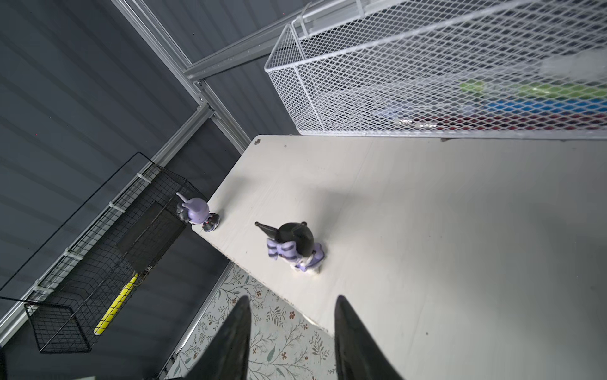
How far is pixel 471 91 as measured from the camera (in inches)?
7.85

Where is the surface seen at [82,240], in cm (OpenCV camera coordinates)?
(-48.1, 11.9, 48.9)

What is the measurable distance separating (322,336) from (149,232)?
1.514 ft

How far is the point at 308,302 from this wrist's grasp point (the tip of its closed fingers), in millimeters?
105

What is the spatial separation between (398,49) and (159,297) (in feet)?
2.67

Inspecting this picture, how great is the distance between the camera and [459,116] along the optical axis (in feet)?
0.68

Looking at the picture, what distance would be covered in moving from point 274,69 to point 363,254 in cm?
22.5

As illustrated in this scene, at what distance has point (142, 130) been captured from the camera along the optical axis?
56.1 cm

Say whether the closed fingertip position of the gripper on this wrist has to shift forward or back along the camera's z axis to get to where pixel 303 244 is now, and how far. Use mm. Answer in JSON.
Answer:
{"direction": "forward", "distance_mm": 81}

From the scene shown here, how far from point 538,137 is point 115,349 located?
931mm

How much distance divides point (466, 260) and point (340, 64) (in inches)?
7.28

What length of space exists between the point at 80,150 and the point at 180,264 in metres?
0.39

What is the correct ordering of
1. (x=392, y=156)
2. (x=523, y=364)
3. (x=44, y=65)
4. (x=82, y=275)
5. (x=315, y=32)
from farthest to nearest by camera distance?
(x=82, y=275), (x=44, y=65), (x=315, y=32), (x=392, y=156), (x=523, y=364)

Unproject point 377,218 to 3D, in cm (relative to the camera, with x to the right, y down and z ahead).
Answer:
(8.0, 2.9, 19.9)

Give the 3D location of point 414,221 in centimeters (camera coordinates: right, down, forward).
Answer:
(10.4, 2.9, 18.1)

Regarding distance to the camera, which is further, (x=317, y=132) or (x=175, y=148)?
(x=175, y=148)

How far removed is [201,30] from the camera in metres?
0.47

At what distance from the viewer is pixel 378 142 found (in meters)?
0.25

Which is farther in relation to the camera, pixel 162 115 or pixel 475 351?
pixel 162 115

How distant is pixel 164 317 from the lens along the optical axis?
67.5 centimetres

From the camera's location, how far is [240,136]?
749 millimetres

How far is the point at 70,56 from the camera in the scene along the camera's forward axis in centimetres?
45.1

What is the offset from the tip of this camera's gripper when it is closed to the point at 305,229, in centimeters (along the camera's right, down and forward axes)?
(1.2, -1.6, 8.6)

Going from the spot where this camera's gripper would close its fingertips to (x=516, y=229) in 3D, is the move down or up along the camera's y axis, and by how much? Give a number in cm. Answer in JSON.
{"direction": "up", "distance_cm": 2.2}

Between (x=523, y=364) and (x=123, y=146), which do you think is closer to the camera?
(x=523, y=364)

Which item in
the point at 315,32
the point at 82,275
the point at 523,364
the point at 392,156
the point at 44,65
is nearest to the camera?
the point at 523,364

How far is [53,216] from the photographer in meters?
0.47
